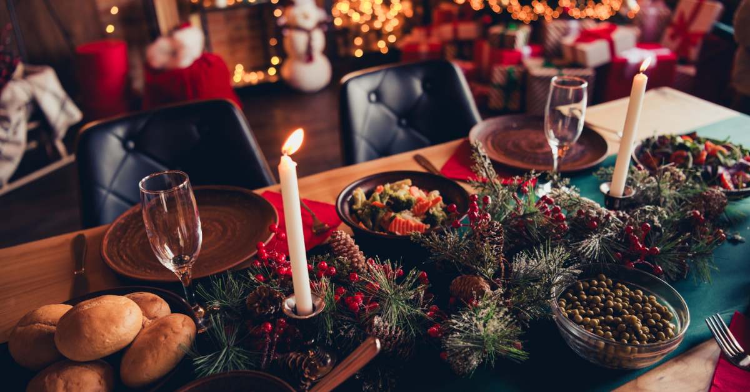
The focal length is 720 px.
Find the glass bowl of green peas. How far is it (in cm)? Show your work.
Location: (620, 316)
Opposite edges: (551, 304), (686, 328)
Apparent size = sqrt((686 - 551)^2 + (328 - 304)^2) = 137 px
Real size: about 16.9 cm
Distance from the camera = focal length * real size / apparent size = 720 * 16.9 / 137 = 88.8 cm
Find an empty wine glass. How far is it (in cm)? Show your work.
Location: (174, 227)
Opposite edges: (159, 171), (198, 329)
Apparent size = sqrt((198 - 159)^2 + (329 - 171)^2) = 163 px
Real size: about 20.6 cm
Distance from the camera = focal length * real size / apparent size = 720 * 20.6 / 163 = 91.0 cm
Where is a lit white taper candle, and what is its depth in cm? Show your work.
Location: (295, 224)
Opposite edges: (289, 135), (303, 314)
Apparent size = sqrt((303 - 289)^2 + (314 - 135)^2) = 180 px
Real size: about 19.9 cm
Distance from the camera = focal length * real size / apparent size = 720 * 19.9 / 180 = 79.6 cm
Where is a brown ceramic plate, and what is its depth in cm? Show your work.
Location: (218, 228)
Opposite edges: (104, 258), (277, 215)
Apparent size = sqrt((277 - 104)^2 + (258 - 215)^2) = 178 px
Real size: about 28.4 cm
Distance from the camera = focal length * real size / apparent size = 720 * 28.4 / 178 = 114.9 cm
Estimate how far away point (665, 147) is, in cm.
128.2
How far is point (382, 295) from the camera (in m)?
0.885
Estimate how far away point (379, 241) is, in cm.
103.3
